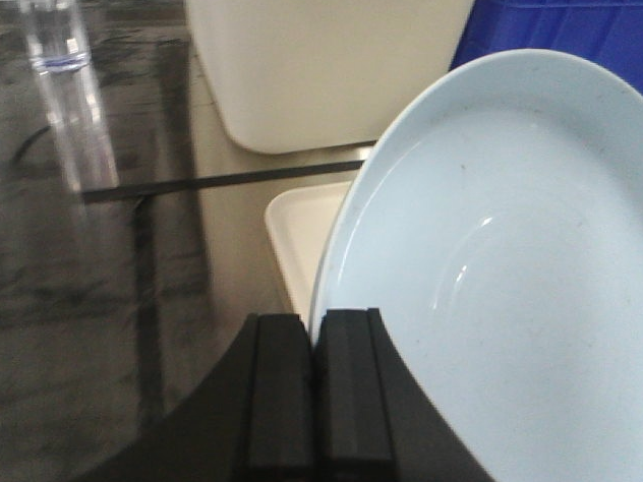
What's the z-distance of the spot at column 343, row 460 from the camera?
[1] 126 mm
[2] 44 mm
[3] 75 mm
[4] 211 mm
-> [3] 75 mm
Please tell me the depth of the spot at column 574, row 297 as seen from the camera.
[1] 39 mm
[2] 83 mm
[3] 178 mm
-> [3] 178 mm
Could you estimate how far the spot at column 370, row 107 is from the camera?
[1] 136 mm
[2] 485 mm
[3] 257 mm
-> [2] 485 mm
